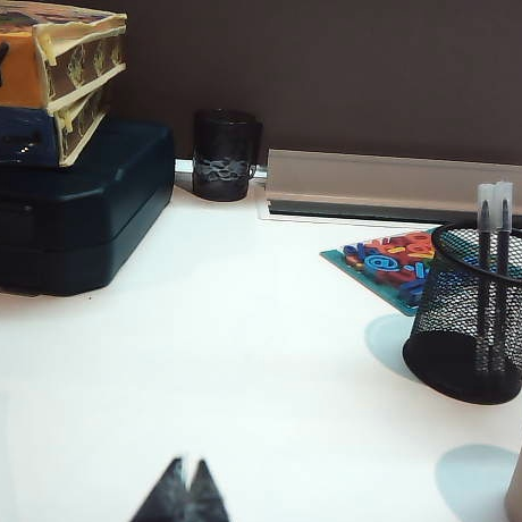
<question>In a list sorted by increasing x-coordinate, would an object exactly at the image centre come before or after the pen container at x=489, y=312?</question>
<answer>before</answer>
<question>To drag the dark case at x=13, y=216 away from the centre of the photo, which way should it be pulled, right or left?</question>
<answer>left</answer>
